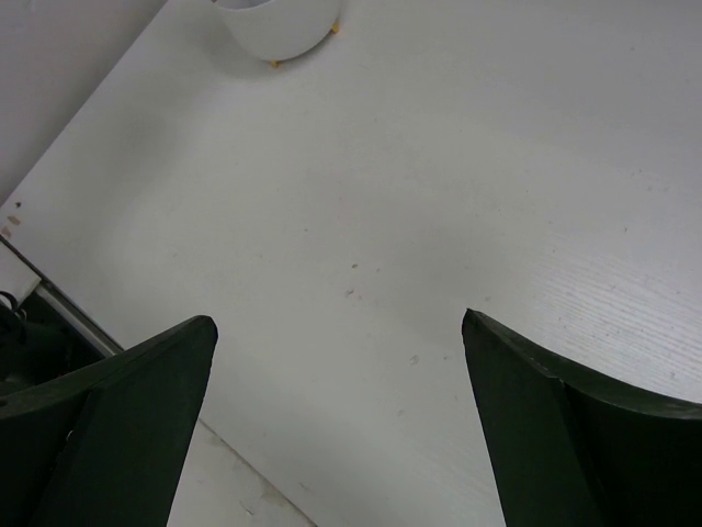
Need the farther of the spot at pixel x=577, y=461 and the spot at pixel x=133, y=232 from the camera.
The spot at pixel x=133, y=232
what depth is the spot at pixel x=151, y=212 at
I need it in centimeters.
About 53.2 cm
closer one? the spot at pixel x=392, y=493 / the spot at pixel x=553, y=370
The spot at pixel x=553, y=370
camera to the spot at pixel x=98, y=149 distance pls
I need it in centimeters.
About 60.5 cm
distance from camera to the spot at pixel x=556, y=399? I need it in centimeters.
About 8.0 cm
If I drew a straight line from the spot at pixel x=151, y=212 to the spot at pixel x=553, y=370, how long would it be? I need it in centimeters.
About 53.6 cm
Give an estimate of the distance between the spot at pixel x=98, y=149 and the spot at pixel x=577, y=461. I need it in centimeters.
About 69.3 cm
